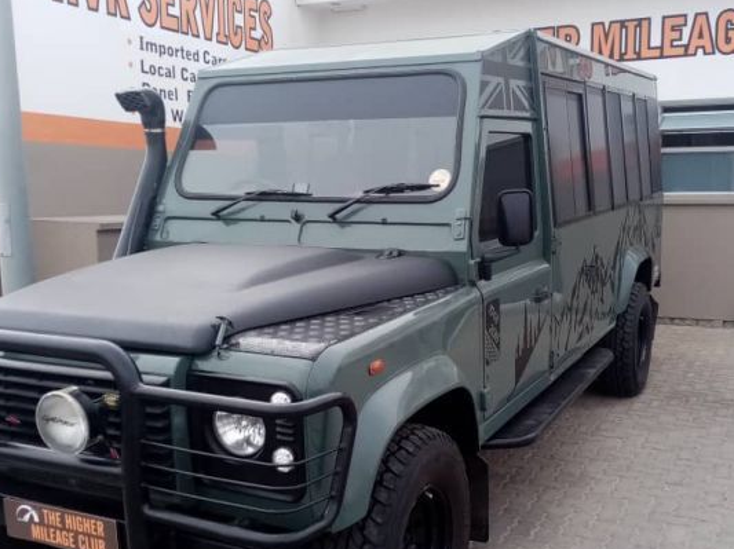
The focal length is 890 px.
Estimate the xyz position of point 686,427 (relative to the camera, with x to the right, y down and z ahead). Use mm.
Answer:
(2196, 1049, 6013)

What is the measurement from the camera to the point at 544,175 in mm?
4442

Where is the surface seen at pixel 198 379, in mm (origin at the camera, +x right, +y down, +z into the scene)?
(-512, 320, 2724)

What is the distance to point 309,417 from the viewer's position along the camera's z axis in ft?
8.49

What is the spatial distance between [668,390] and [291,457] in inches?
203

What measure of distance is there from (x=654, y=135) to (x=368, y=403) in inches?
220

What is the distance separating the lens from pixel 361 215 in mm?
3830

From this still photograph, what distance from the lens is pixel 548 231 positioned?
4481 mm

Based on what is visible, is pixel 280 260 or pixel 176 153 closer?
pixel 280 260

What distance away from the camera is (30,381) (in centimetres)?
286

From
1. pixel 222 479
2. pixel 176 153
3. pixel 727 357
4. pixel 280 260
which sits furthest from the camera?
pixel 727 357

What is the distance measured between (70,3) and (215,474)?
5.45 meters

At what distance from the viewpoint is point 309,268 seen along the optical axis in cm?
351

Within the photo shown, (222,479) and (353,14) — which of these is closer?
(222,479)

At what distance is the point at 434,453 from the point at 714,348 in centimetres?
620

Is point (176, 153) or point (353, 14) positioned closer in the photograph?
point (176, 153)

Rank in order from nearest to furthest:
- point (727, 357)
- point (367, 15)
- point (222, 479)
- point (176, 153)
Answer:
point (222, 479), point (176, 153), point (727, 357), point (367, 15)

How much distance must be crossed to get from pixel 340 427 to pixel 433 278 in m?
1.07

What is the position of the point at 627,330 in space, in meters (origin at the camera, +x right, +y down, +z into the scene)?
(1.89, 0.41, 6.40)

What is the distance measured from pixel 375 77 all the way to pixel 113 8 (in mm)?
4209

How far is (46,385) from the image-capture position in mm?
2837

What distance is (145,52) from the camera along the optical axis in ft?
25.7

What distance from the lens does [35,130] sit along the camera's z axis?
22.5ft
